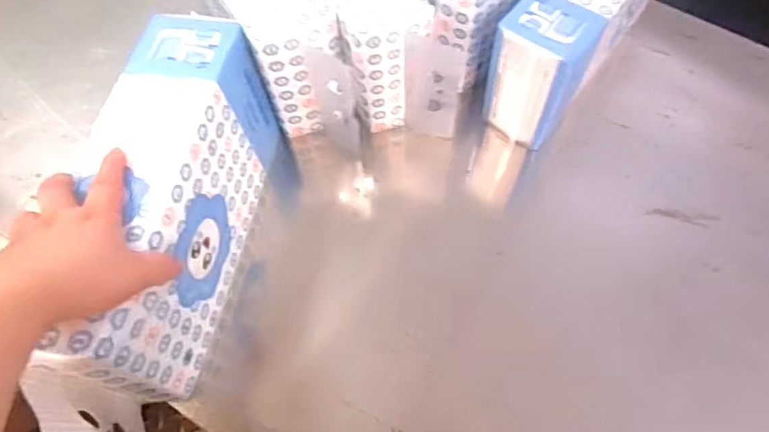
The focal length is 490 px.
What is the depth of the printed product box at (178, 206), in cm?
45.9
